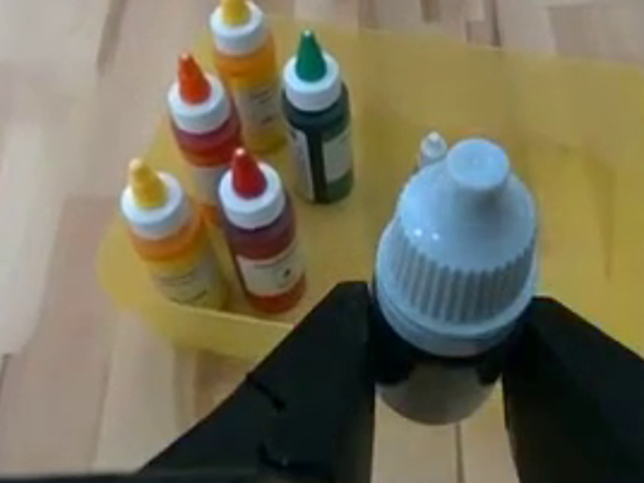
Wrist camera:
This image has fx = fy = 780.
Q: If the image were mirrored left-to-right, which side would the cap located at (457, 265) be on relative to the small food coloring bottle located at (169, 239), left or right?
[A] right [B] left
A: B
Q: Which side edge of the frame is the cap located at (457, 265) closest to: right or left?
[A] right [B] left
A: A
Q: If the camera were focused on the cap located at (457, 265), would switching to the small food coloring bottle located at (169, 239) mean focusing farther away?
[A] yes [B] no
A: A
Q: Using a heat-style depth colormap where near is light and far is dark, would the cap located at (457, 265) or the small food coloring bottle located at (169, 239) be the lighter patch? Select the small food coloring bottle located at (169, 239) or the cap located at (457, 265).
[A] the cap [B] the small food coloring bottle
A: A
